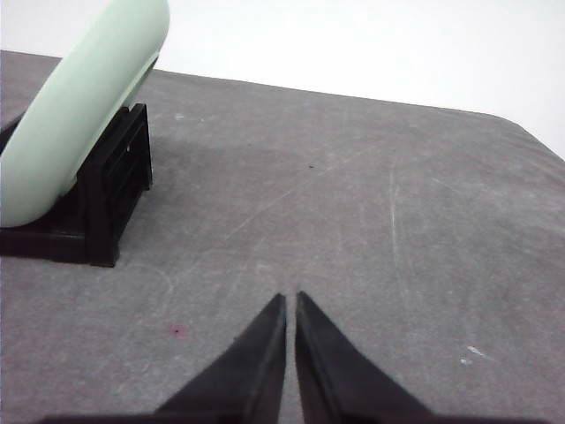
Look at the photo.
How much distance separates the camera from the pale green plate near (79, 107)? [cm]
20 cm
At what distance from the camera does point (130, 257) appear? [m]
0.29 m
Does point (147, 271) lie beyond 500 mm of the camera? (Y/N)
N
